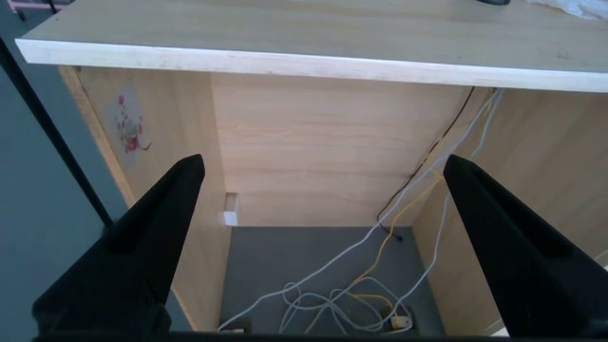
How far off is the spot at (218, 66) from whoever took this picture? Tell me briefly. Estimated at 9.0 inches.
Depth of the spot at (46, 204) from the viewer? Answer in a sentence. It's roughly 47.8 inches from the lens.
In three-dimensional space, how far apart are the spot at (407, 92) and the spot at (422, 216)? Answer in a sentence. The distance is about 21.5 inches.
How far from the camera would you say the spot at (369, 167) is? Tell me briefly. Maybe 40.9 inches.
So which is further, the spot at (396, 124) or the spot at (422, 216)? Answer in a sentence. The spot at (422, 216) is the farther one.
